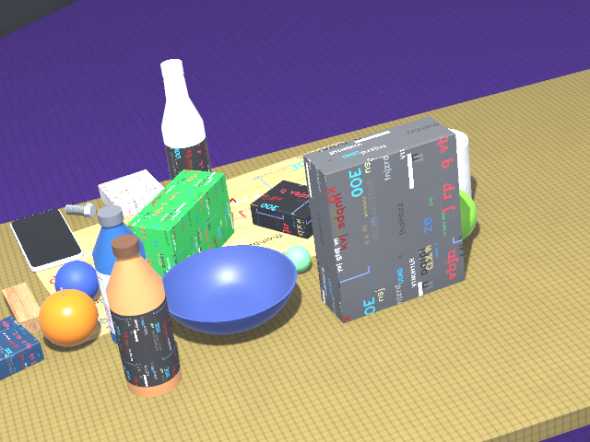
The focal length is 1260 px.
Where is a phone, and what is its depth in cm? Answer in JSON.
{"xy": [46, 240], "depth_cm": 179.9}
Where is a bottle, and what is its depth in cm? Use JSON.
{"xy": [182, 124], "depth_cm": 175.1}
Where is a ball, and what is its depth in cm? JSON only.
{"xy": [77, 278], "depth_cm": 161.9}
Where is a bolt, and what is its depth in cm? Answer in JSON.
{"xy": [80, 209], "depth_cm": 186.4}
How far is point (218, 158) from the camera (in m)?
3.750
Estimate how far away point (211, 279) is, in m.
1.634
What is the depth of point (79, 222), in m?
1.855
